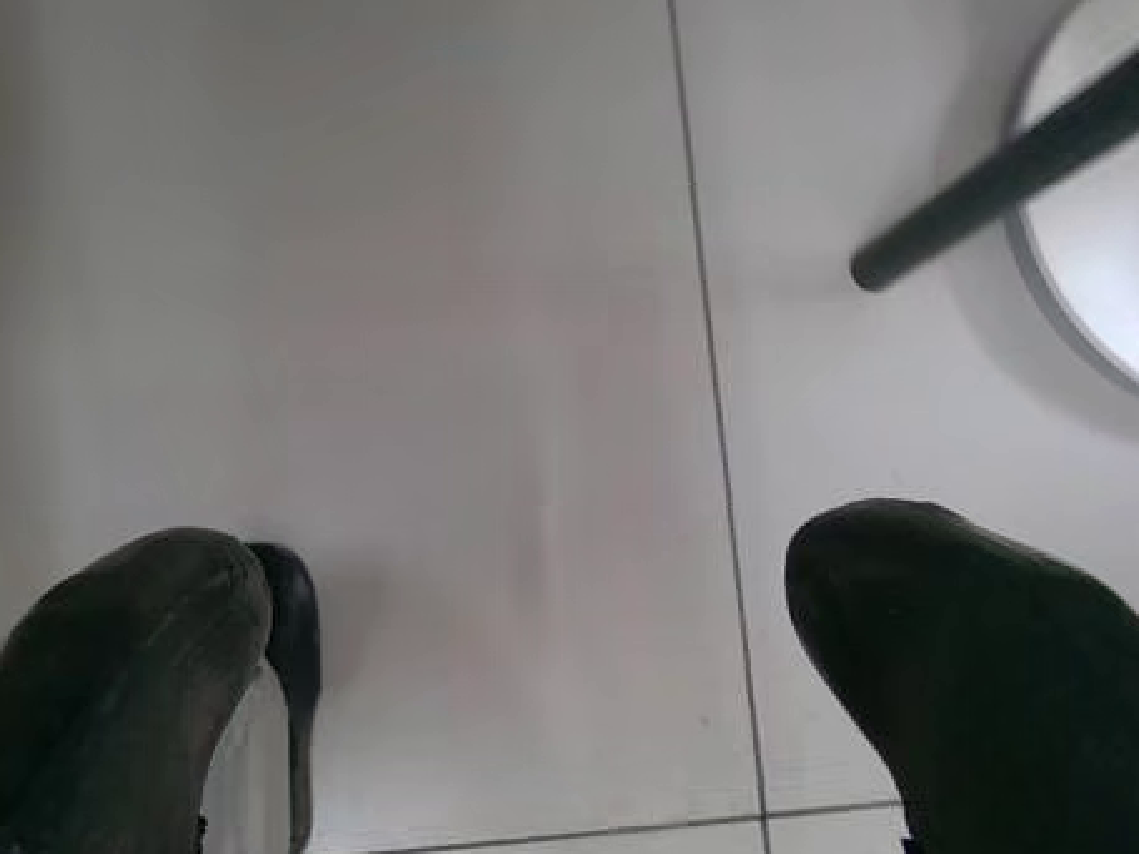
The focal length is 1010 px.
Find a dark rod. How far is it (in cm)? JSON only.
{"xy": [1050, 128], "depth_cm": 40.9}
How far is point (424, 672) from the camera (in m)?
0.59
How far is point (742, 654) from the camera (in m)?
0.60
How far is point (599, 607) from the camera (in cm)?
59.9
